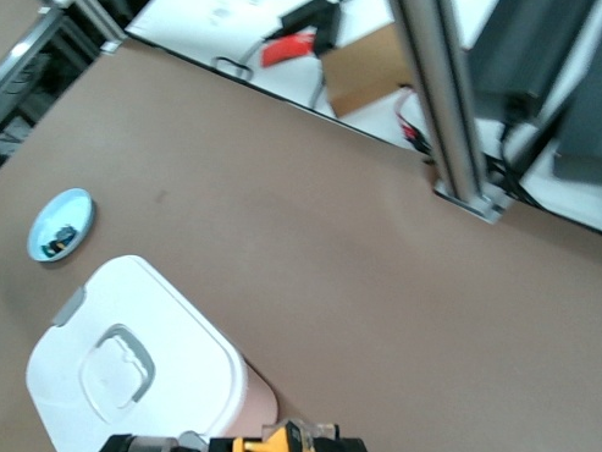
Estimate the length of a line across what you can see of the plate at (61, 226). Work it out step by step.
Physical size ~ 18.6 cm
Edge pixels: (36, 260), (86, 192)
Size in pixels = sqrt((86 - 36)**2 + (260 - 192)**2) = 84 px
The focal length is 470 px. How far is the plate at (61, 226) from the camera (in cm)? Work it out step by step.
Depth = focal length * physical size / size in pixels = 470 * 18.6 / 84 = 104.1 cm
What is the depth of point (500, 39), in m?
0.648
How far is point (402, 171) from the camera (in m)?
0.692
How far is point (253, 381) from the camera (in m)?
0.577
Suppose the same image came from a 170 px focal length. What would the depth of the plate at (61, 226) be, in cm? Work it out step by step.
Depth = focal length * physical size / size in pixels = 170 * 18.6 / 84 = 37.6 cm
